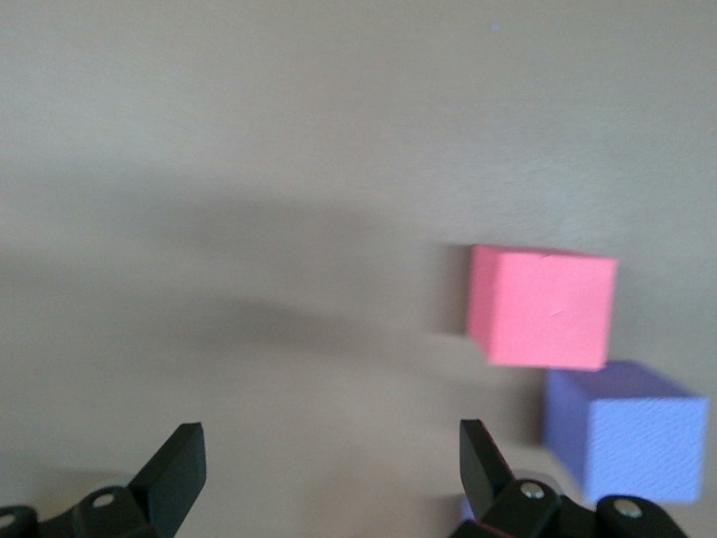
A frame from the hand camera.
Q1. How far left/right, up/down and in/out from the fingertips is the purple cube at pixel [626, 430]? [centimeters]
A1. right: 16.0 cm, down: 3.8 cm and forward: 7.1 cm

